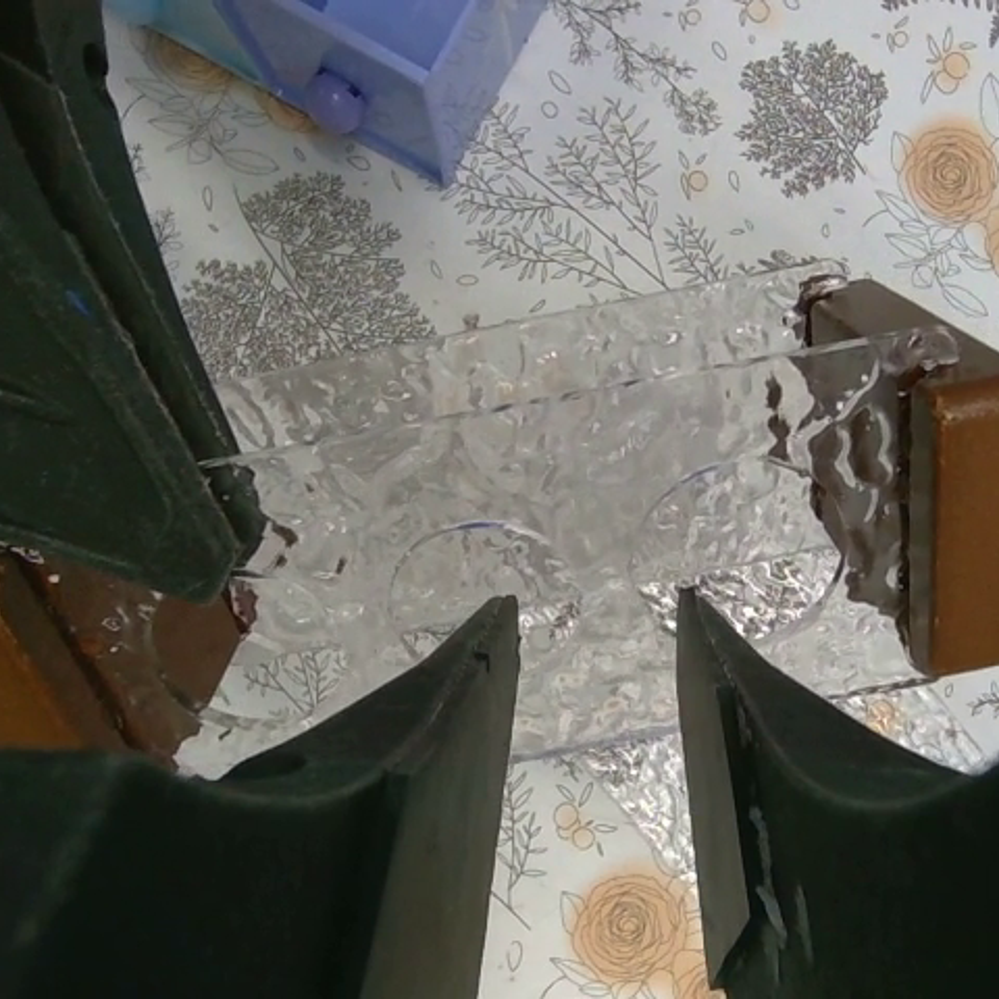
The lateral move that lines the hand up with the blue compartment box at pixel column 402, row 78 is 5.7 centimetres to the left.
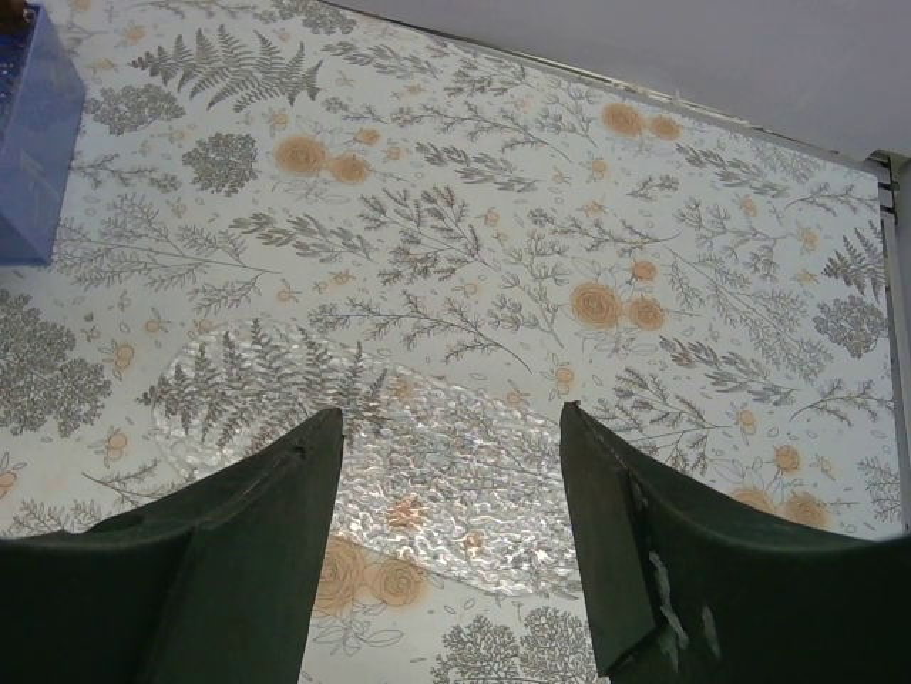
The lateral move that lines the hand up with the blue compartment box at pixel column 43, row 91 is 28.3 centimetres to the left.
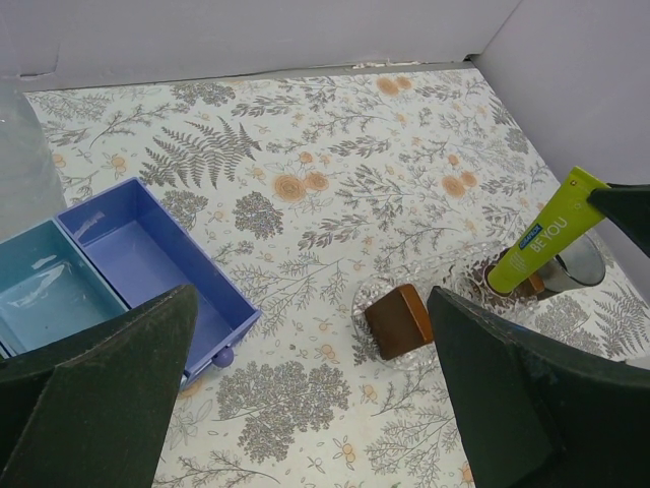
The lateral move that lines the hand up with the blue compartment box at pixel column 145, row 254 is 16.8 centimetres to the left.
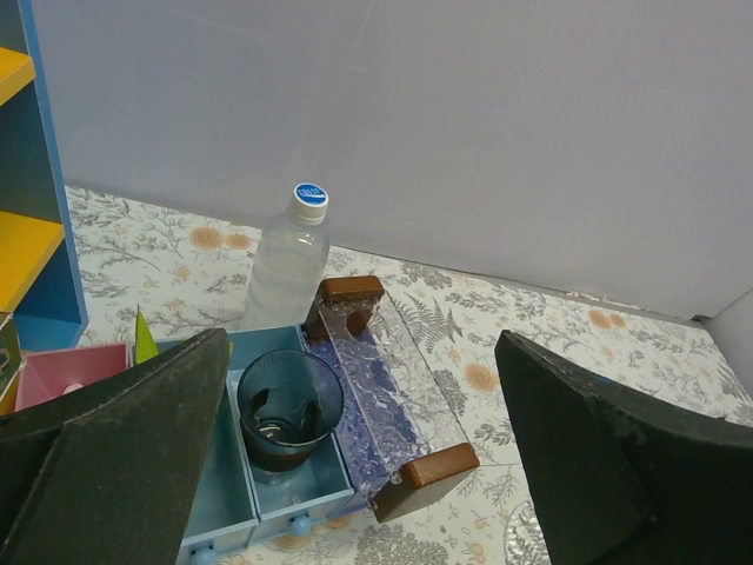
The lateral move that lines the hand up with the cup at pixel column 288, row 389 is 6.8 centimetres to the left.
